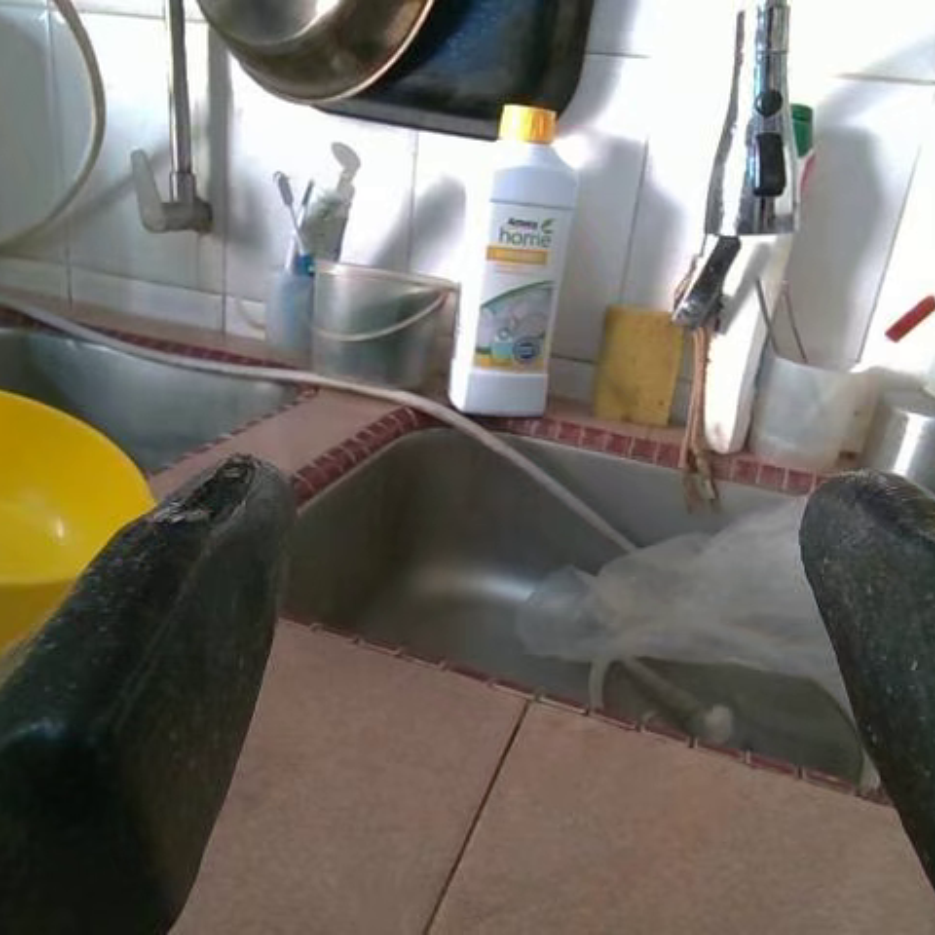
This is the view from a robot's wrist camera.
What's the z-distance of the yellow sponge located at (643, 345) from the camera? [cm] approximately 61.5 cm
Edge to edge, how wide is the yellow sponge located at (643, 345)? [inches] approximately 2.5 in
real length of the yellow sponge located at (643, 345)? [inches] approximately 3.5 in
